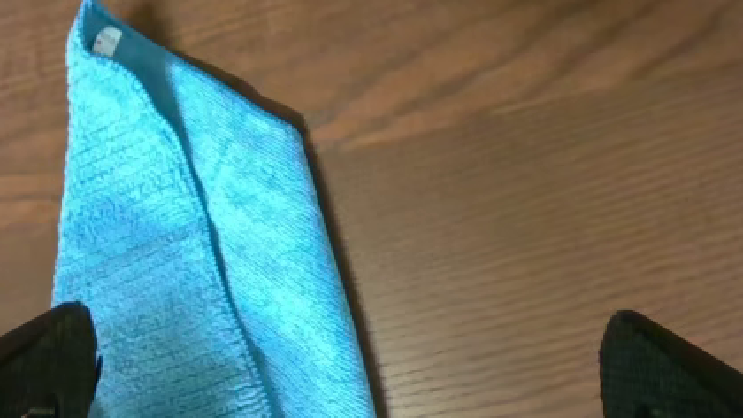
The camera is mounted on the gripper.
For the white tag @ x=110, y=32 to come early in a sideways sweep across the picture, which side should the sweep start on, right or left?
left
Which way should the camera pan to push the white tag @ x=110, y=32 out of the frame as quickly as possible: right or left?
right
